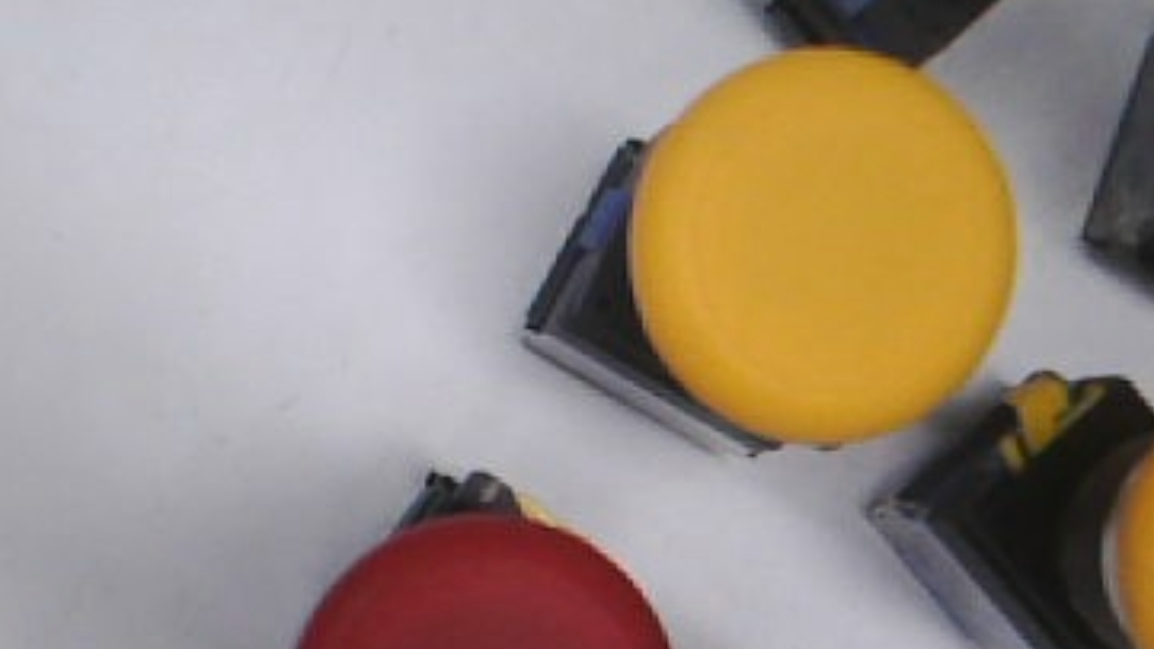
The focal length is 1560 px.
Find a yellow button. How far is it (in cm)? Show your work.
Position in the image: (819, 209)
Edges: (823, 49), (823, 442)
Size in the image = 442 - 49 = 393 px
Real size ~ 3.8 cm
Depth = focal length * real size / size in the image = 1560 * 3.8 / 393 = 15.1 cm
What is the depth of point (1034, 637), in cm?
20.4
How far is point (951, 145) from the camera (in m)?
0.152
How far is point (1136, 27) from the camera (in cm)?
22.9
